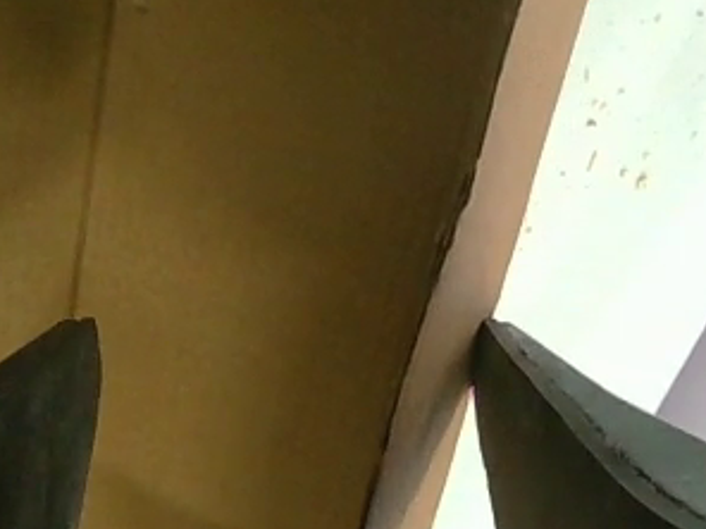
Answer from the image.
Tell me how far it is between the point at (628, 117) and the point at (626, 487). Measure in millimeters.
358 mm
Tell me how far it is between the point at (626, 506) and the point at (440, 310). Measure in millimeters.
51 mm
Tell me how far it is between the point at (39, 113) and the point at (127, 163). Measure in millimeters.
20 mm
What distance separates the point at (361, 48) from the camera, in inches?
5.2 in
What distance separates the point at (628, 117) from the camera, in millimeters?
418 mm
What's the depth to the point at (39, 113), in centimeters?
17.1 cm
